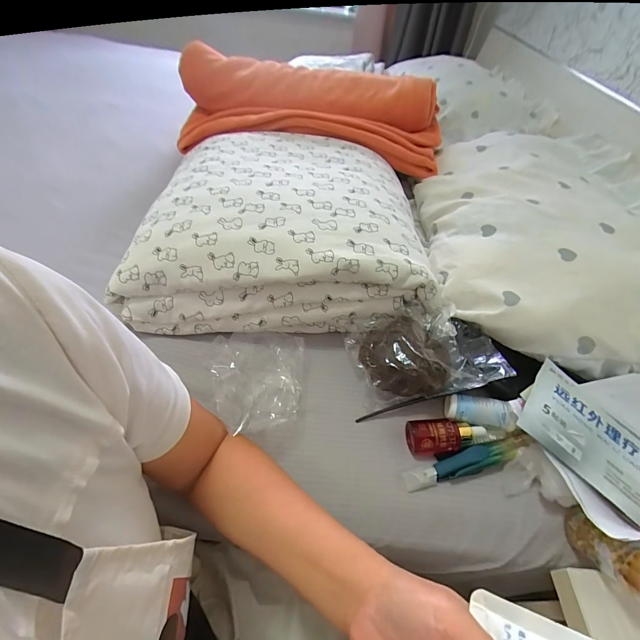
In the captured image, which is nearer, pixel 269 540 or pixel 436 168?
pixel 269 540

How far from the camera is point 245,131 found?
25.56 inches

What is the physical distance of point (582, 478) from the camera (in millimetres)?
315

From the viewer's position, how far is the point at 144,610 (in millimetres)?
211

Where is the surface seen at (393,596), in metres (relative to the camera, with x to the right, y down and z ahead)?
(0.048, 0.180, 0.213)

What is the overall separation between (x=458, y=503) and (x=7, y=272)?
426 mm

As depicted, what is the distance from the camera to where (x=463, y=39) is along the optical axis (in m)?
1.66

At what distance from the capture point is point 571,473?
0.32 metres

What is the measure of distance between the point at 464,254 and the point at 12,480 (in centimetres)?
49.9

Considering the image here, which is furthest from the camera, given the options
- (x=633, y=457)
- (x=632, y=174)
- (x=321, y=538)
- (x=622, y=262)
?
(x=632, y=174)

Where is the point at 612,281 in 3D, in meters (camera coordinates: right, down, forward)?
(0.351, -0.047, 0.391)

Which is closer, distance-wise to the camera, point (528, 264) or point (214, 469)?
point (214, 469)

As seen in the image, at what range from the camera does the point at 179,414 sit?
0.912 feet

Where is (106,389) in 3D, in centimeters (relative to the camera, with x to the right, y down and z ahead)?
(-13.3, 4.3, 20.3)

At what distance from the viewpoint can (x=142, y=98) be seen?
32.68 inches

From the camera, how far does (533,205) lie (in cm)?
49.7

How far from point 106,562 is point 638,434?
1.718 feet

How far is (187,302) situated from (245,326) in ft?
0.26

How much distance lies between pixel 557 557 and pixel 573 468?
10.3cm

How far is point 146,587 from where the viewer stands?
215 mm

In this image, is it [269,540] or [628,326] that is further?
[628,326]

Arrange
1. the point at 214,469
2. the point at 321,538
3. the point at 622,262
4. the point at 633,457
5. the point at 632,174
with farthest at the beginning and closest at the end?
the point at 632,174 > the point at 622,262 > the point at 633,457 > the point at 214,469 > the point at 321,538

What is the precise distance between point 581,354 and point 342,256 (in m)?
0.31
